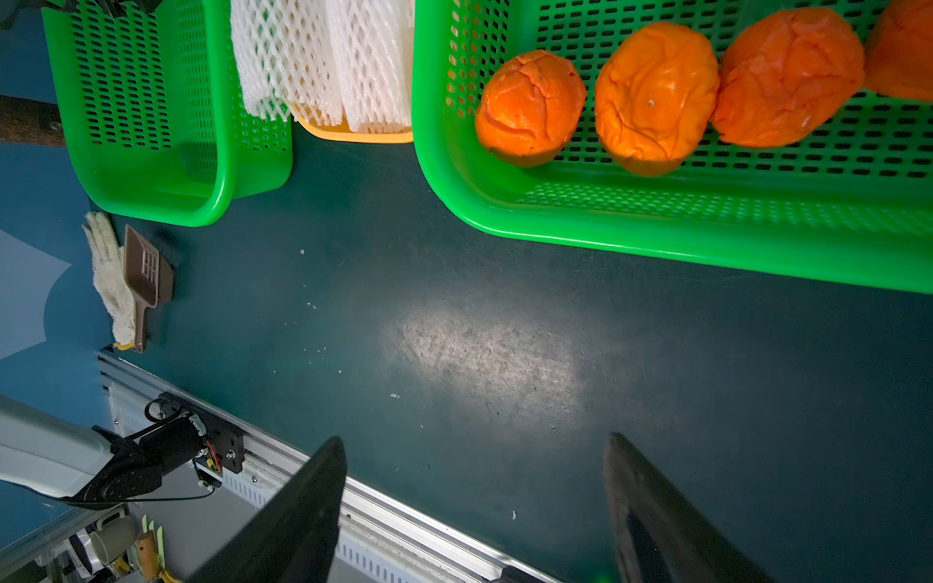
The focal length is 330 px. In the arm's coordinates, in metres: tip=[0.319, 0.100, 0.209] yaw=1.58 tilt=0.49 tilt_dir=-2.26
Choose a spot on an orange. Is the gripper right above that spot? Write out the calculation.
Orange: pixel (529, 110)
Going straight down, the gripper lands at: (558, 303)
Offset right in the image ≈ -0.014 m
Offset up in the image ≈ 0.126 m
Image right, in the arm's axes = (cos(yaw), sin(yaw)) = (cos(1.58), sin(1.58)) = (-0.009, 1.000)
Image up, in the arm's axes = (-sin(yaw), cos(yaw)) = (-1.000, -0.009)
Move = offset right * image right + offset up * image up = -0.014 * (-0.009, 1.000) + 0.126 * (-1.000, -0.009) = (-0.126, -0.015) m
Goal = tip + move = (0.319, 0.100) + (-0.126, -0.015) = (0.193, 0.085) m
Distance to move = sqrt((-0.126)^2 + (-0.015)^2) = 0.127 m
Lined up (within 0.02 m)? 0.127 >= 0.02, so no
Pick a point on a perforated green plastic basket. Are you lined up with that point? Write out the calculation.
Perforated green plastic basket: pixel (821, 209)
Going straight down, the gripper lands at: (558, 303)
Offset right in the image ≈ 0.144 m
Offset up in the image ≈ 0.071 m
Image right, in the arm's axes = (cos(yaw), sin(yaw)) = (cos(1.58), sin(1.58)) = (-0.009, 1.000)
Image up, in the arm's axes = (-sin(yaw), cos(yaw)) = (-1.000, -0.009)
Move = offset right * image right + offset up * image up = 0.144 * (-0.009, 1.000) + 0.071 * (-1.000, -0.009) = (-0.072, 0.143) m
Goal = tip + move = (0.319, 0.100) + (-0.072, 0.143) = (0.247, 0.243) m
Distance to move = sqrt((-0.072)^2 + 0.143^2) = 0.160 m
Lined up (within 0.02 m)? 0.160 >= 0.02, so no
